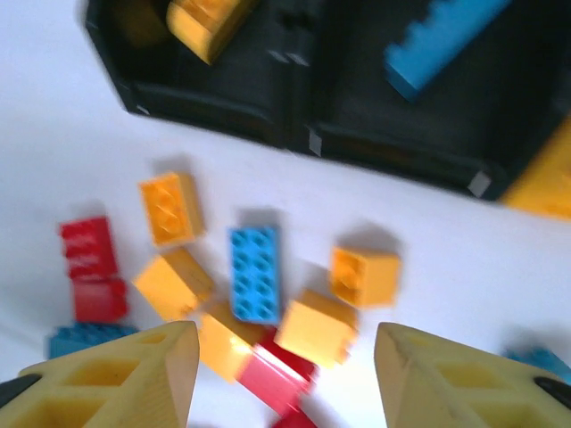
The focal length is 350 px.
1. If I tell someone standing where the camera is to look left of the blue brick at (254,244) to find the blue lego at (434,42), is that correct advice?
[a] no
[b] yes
a
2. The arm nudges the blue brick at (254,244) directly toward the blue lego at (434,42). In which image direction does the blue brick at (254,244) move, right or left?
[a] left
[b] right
b
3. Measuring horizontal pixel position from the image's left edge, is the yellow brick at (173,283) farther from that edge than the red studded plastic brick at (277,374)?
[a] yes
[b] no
b
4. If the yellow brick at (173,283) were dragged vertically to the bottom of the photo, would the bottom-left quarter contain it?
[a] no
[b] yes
b
